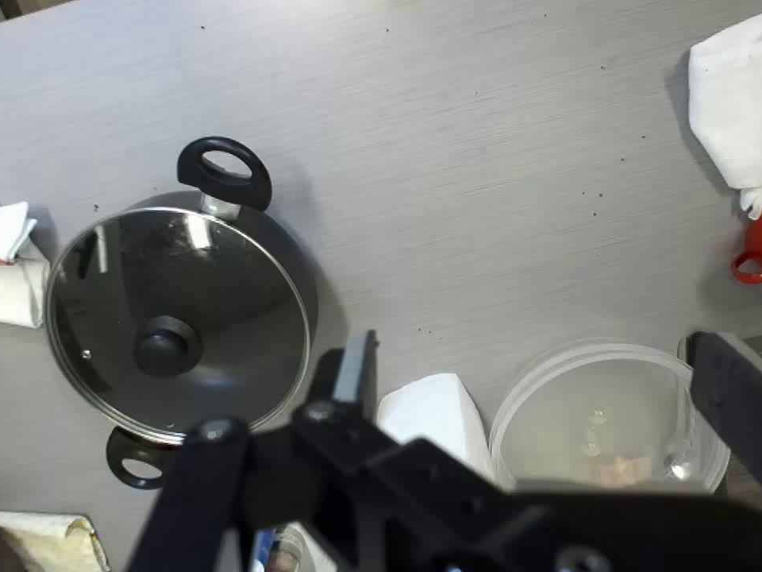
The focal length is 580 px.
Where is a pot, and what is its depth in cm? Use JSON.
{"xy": [181, 292], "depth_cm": 51.9}
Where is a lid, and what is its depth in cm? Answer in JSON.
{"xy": [601, 426], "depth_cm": 68.7}
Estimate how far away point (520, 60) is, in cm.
55.5
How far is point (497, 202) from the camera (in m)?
0.607
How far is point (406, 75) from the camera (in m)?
0.560
